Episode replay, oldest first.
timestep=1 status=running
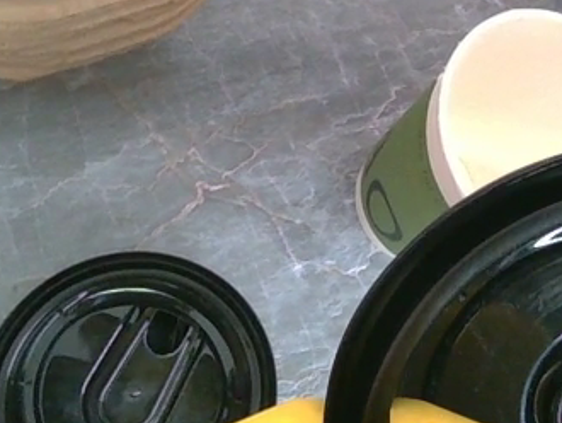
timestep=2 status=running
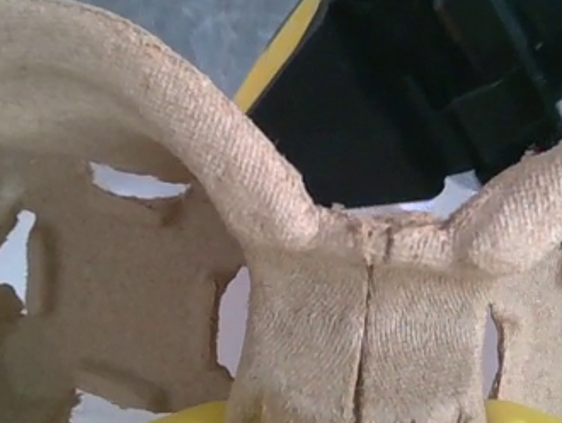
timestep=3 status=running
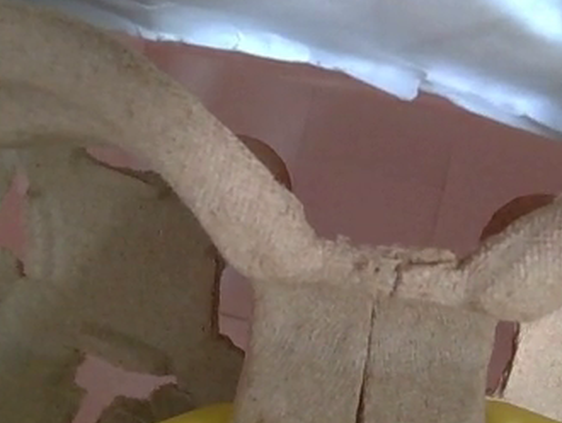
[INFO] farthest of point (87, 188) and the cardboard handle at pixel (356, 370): point (87, 188)
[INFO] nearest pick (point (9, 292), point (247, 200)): point (247, 200)
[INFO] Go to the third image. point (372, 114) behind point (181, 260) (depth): 0.175 m
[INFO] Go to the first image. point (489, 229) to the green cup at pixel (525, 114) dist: 0.141 m
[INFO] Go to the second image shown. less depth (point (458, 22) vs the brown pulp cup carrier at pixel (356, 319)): the brown pulp cup carrier at pixel (356, 319)
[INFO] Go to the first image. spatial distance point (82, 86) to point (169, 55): 0.039 m
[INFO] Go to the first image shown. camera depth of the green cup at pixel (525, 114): 0.211 m
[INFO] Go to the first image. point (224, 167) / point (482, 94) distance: 0.126 m
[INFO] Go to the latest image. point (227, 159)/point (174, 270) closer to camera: point (227, 159)
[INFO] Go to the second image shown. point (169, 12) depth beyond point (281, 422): 0.481 m
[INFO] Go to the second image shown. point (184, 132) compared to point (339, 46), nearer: point (184, 132)
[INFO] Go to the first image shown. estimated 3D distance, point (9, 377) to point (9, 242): 0.073 m
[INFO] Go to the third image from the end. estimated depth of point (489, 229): 0.085 m
